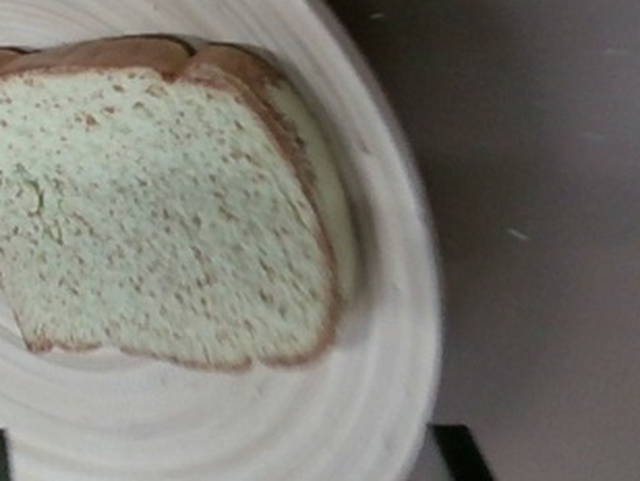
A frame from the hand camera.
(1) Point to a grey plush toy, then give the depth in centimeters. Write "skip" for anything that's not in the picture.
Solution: skip
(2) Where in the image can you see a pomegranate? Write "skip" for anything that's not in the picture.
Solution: skip
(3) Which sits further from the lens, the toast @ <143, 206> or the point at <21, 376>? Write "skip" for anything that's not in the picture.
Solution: the point at <21, 376>
